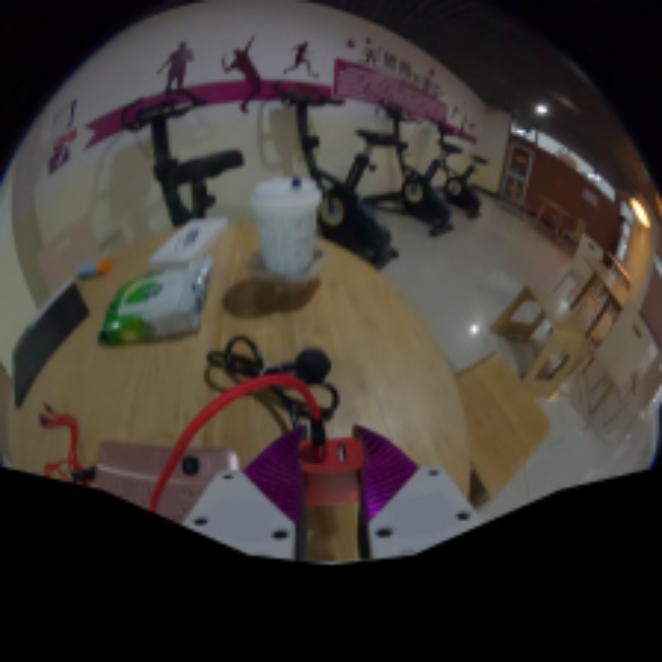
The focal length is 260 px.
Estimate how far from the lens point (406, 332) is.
Approximately 325 mm.

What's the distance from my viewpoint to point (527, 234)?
The camera is 3370 mm from point (527, 234).

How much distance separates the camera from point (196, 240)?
Roughly 433 mm from the viewpoint.

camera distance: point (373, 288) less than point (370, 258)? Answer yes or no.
yes

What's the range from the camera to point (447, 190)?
3339 mm from the camera.

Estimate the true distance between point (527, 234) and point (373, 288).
That's roughly 4856 mm.

